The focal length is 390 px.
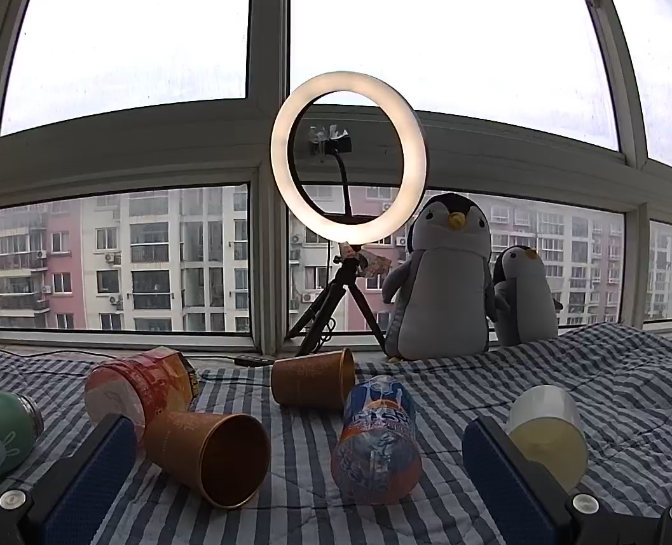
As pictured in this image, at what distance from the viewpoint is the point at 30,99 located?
0.588 metres

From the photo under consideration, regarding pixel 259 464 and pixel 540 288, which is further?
pixel 540 288

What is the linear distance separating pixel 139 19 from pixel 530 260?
89.9 cm

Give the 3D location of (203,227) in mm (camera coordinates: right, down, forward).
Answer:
(-240, -86, 686)

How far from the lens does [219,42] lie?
0.633 metres

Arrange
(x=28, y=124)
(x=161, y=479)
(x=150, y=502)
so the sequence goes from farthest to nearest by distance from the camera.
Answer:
(x=28, y=124)
(x=161, y=479)
(x=150, y=502)

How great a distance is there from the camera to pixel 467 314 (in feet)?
2.008

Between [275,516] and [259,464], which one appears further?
[259,464]

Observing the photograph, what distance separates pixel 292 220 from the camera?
0.696 meters

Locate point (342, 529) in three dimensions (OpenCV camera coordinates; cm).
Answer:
(0.8, 16.8, 21.9)

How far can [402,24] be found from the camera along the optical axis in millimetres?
700

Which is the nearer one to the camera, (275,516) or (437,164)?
(275,516)

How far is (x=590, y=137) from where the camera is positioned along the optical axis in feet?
2.550

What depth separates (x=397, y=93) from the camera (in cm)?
46.4

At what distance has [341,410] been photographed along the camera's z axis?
1.348ft

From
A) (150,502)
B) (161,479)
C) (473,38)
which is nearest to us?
(150,502)

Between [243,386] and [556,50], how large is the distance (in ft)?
3.316

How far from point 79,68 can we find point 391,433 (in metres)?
0.849

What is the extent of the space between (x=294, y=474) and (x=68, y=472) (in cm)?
25.4

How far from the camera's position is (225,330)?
2.324 feet

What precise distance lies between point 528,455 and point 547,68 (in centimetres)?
88.3

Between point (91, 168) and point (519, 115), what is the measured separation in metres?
0.870

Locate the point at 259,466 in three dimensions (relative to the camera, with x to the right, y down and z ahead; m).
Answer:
(-0.057, 0.149, 0.272)
